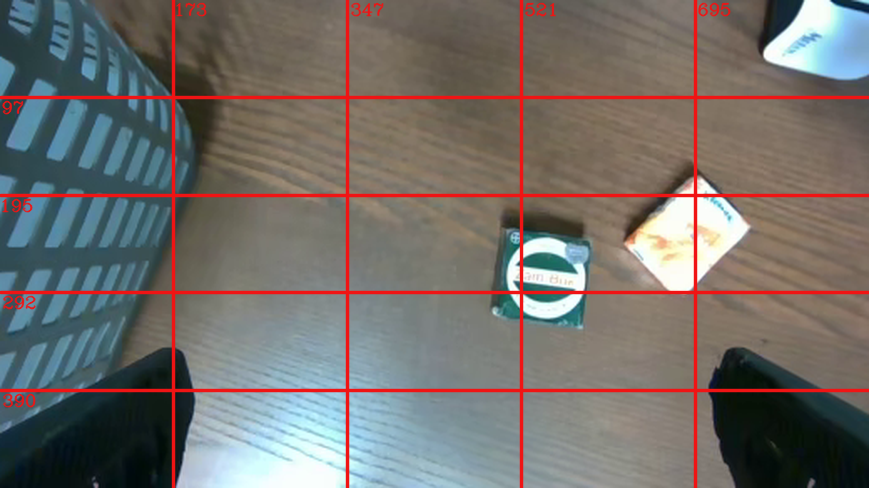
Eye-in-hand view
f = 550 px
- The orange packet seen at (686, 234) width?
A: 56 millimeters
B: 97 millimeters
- A
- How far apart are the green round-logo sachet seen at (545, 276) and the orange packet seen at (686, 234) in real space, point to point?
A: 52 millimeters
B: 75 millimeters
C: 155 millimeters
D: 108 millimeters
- D
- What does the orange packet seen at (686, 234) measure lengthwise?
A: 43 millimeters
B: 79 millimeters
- B
